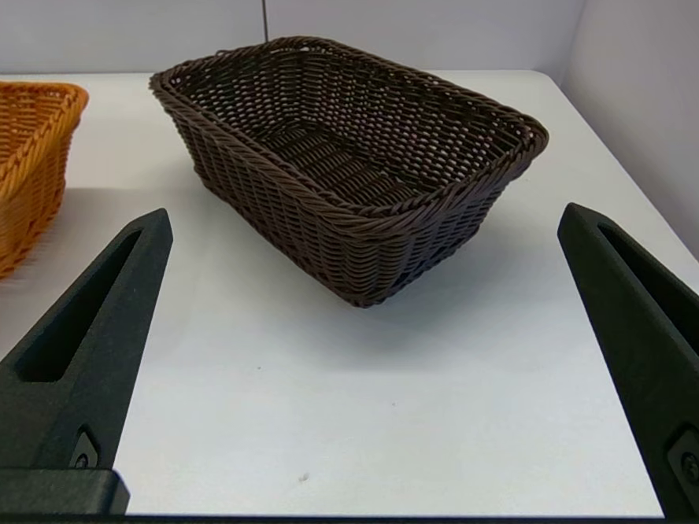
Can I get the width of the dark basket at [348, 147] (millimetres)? Around 191 millimetres.
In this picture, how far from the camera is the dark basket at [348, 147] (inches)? Around 19.6 inches.
